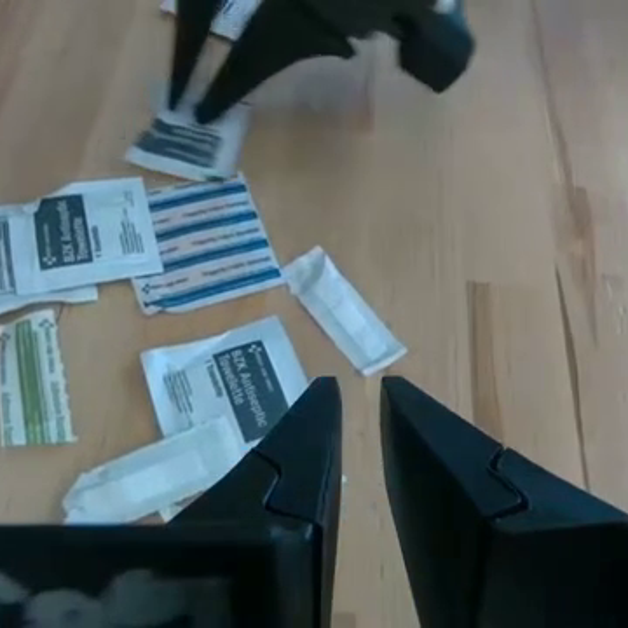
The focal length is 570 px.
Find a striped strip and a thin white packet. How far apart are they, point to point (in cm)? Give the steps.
Striped strip: pixel (225, 191), depth ≈ 25.7 cm
Thin white packet: pixel (339, 307), depth ≈ 23.8 cm
Gap in the image plane ≈ 7.3 cm
Depth gap = 25.7 − 23.8 = 1.9 cm
Total distance = √(gap in the image plane² + depth gap²) = √(7.3² + 1.9²) = 7.5 cm
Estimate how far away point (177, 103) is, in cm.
26.9
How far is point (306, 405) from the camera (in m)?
0.090
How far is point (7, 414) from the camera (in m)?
0.200
